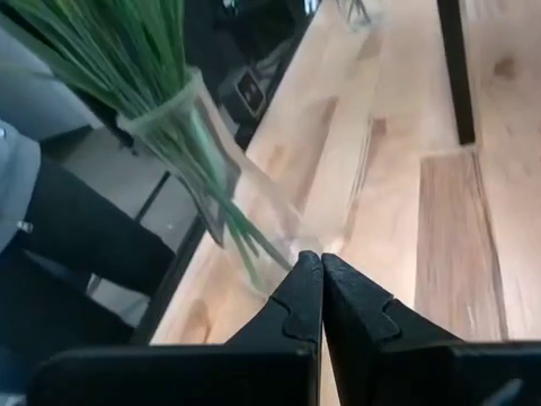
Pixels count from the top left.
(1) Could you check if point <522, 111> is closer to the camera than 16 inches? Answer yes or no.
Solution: Yes
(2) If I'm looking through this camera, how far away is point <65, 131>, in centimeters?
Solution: 365.3 centimeters
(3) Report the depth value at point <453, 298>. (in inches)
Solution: 7.4 inches
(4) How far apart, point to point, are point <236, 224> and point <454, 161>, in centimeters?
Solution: 16.3 centimeters
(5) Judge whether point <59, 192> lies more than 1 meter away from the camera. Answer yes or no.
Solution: No
